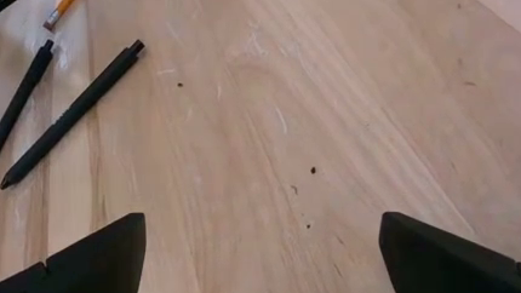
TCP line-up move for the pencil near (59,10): 7 inches to the left, 2 inches up
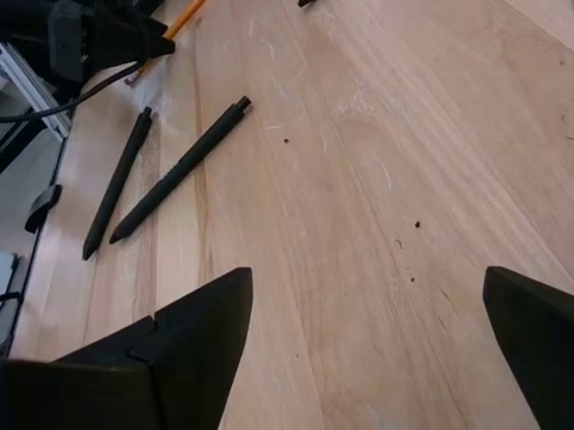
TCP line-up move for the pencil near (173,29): 7 inches to the left, 4 inches up
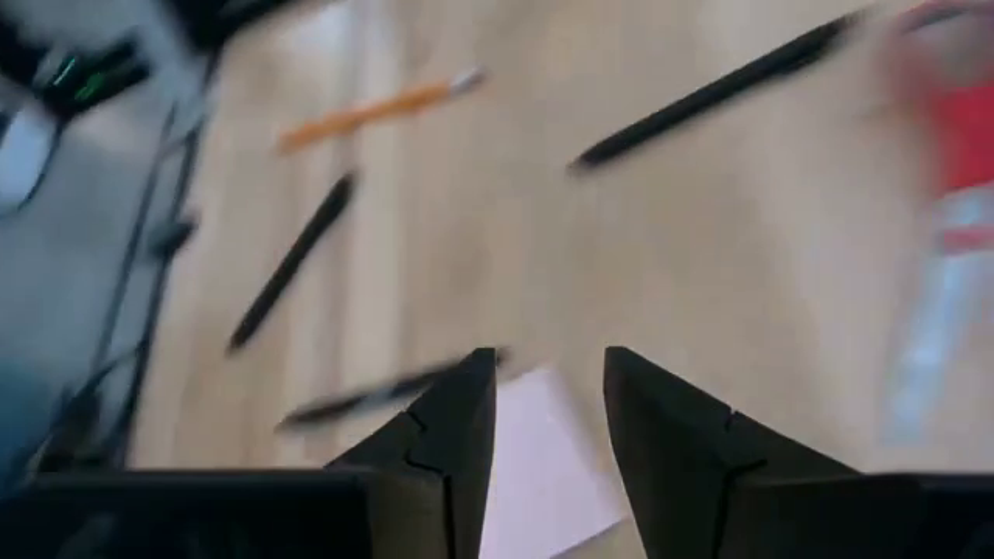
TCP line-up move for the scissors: 7 inches to the right, 3 inches up
